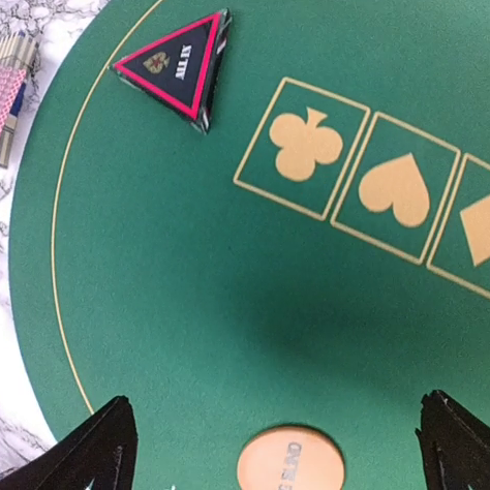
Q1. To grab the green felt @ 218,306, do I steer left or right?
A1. left

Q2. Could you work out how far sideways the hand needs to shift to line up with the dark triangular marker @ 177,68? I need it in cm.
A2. 4.7 left

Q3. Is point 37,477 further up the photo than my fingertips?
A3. no

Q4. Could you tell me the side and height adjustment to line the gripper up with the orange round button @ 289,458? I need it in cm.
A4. 0.5 right / 5.9 down

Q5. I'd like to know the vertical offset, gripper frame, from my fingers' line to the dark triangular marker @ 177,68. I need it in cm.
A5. 9.4 up

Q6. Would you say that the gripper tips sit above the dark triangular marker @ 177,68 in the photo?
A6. no

